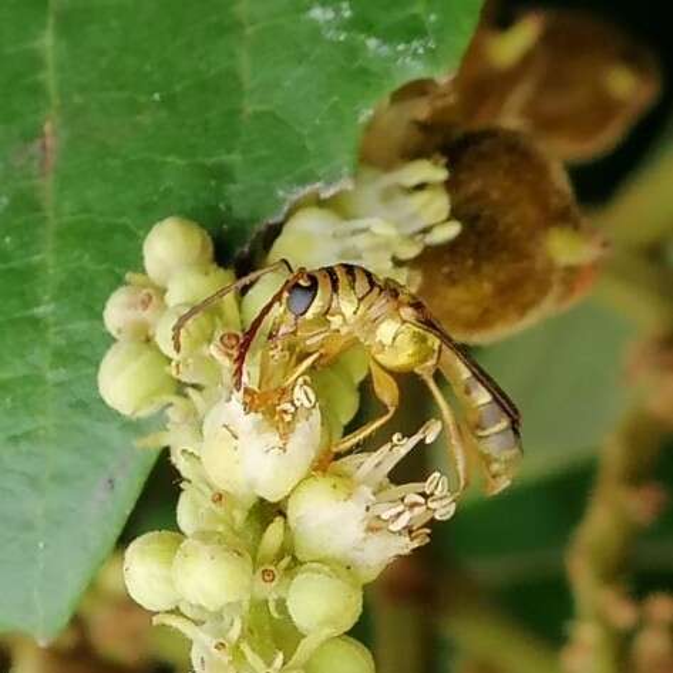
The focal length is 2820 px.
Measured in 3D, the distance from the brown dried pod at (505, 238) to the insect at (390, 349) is 0.013 meters.
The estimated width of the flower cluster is 0.012 meters.
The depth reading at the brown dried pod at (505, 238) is 0.114 meters.
